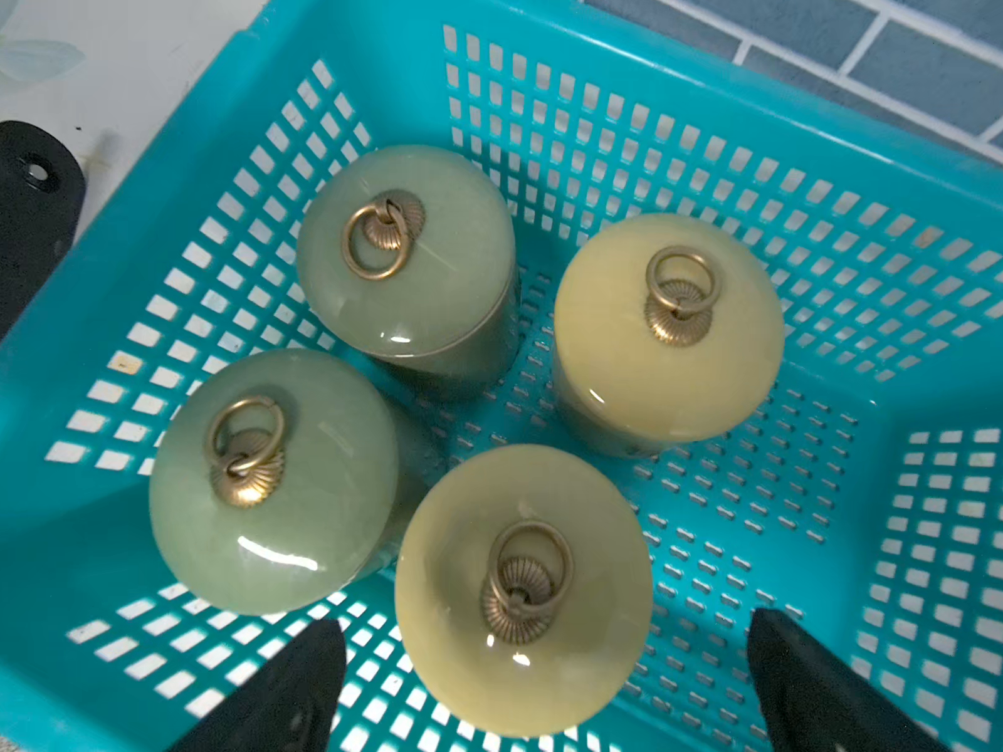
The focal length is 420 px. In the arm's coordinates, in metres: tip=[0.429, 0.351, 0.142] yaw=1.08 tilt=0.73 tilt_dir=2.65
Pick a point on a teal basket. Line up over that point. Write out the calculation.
Teal basket: pixel (911, 505)
Spot straight below the gripper: (549, 608)
Offset right in the picture ≈ 0.184 m
Offset up in the picture ≈ 0.028 m
Picture right, in the arm's axes = (cos(yaw), sin(yaw)) = (cos(1.08), sin(1.08)) = (0.471, 0.882)
Picture up, in the arm's axes = (-sin(yaw), cos(yaw)) = (-0.882, 0.471)
Move = offset right × picture right + offset up × picture up = 0.184 × (0.471, 0.882) + 0.028 × (-0.882, 0.471) = (0.062, 0.175) m
Goal = tip + move = (0.429, 0.351) + (0.062, 0.175) = (0.491, 0.526) m
Length of the move = √(0.062² + 0.175²) = 0.186 m
Already lined up (within 0.02 m)? 0.186 ≥ 0.02, so no
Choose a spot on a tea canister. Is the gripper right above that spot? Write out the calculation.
Tea canister: pixel (297, 471)
Spot straight below the gripper: (549, 608)
Offset right in the picture ≈ -0.078 m
Offset up in the picture ≈ 0.034 m
Picture right, in the arm's axes = (cos(yaw), sin(yaw)) = (cos(1.08), sin(1.08)) = (0.471, 0.882)
Picture up, in the arm's axes = (-sin(yaw), cos(yaw)) = (-0.882, 0.471)
Move = offset right × picture right + offset up × picture up = -0.078 × (0.471, 0.882) + 0.034 × (-0.882, 0.471) = (-0.067, -0.053) m
Goal = tip + move = (0.429, 0.351) + (-0.067, -0.053) = (0.362, 0.298) m
Length of the move = √((-0.067)² + (-0.053)²) = 0.085 m
Lined up (within 0.02 m)? 0.085 ≥ 0.02, so no
